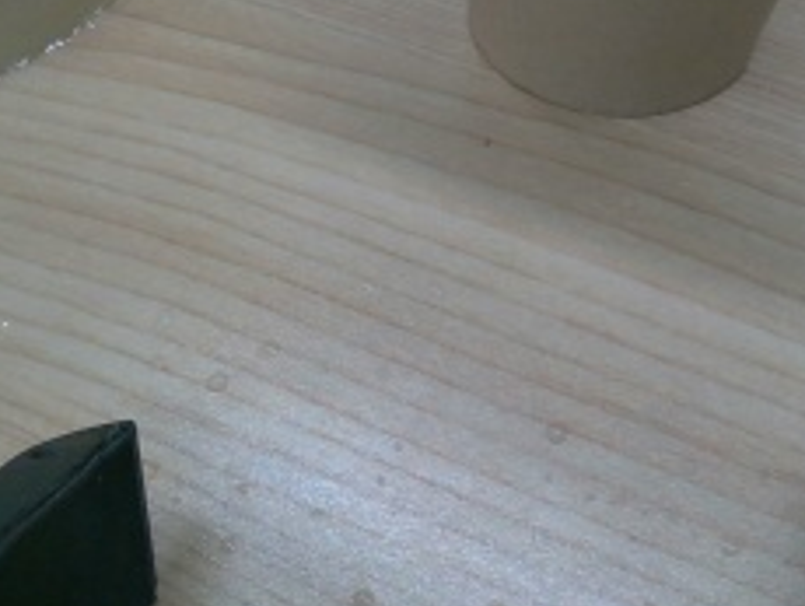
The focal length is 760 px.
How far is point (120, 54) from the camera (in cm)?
14.3
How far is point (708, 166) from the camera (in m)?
0.13
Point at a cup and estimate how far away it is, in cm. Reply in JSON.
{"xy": [624, 47], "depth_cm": 12.1}
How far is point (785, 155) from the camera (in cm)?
13.0
